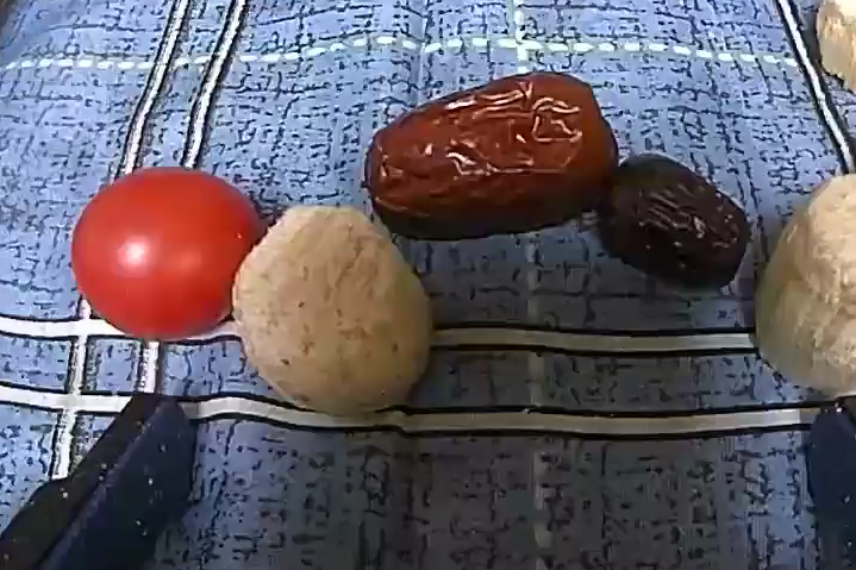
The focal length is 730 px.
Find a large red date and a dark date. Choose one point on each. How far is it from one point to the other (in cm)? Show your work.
Large red date: at (489, 157), depth ≈ 11.9 cm
Dark date: at (676, 220), depth ≈ 11.9 cm
Offset across the image ≈ 3.3 cm
Depth offset = 11.9 - 11.9 = 0.0 cm
Total distance = √(offset across the image² + depth offset²) = √(3.3² + 0.0²) = 3.3 cm
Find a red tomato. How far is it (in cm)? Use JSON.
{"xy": [164, 252], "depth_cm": 10.3}
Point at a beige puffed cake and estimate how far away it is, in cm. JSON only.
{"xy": [335, 309], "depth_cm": 10.1}
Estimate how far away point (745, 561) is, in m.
0.10
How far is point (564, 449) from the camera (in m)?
0.11
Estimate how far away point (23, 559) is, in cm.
6.1
